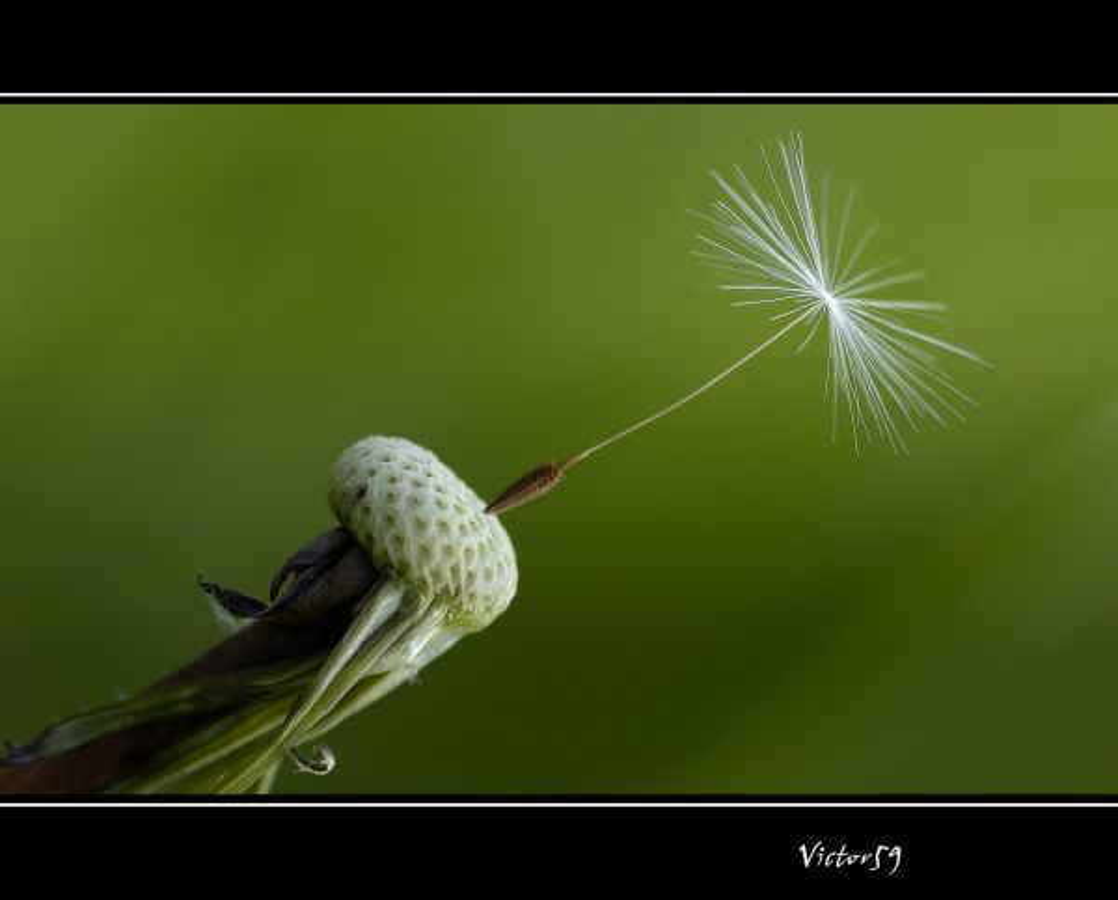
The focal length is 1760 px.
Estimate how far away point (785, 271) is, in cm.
6.9
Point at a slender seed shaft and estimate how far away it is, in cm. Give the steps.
Pixel: (556, 470)
Opposite edges: (489, 511), (809, 313)
Apparent size = sqrt((809 - 489)**2 + (511 - 313)**2) = 376 px
True size ~ 1.2 cm
Distance = focal length * true size / apparent size = 1760 * 1.2 / 376 = 5.6 cm
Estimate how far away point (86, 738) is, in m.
0.056
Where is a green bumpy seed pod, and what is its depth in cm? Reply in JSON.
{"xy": [425, 528], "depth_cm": 5.8}
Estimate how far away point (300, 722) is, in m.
0.058
